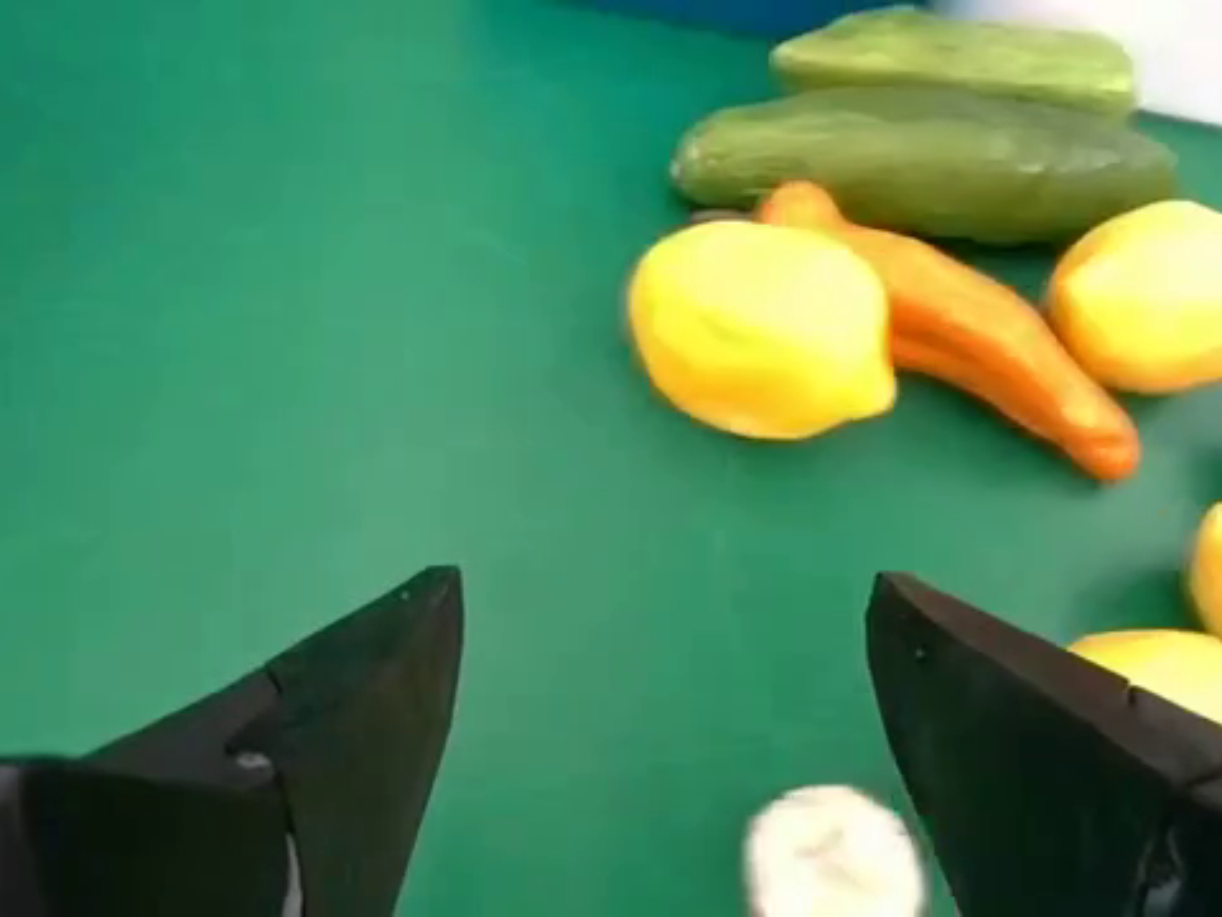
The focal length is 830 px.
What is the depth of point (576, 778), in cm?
16.8
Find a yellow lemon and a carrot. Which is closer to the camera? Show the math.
Yellow lemon: pixel (1187, 666), depth ≈ 15.3 cm
Carrot: pixel (971, 340), depth ≈ 21.3 cm
Depths: 15.3 < 21.3
Closer: yellow lemon
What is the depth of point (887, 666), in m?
0.095
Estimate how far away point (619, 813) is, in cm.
16.6
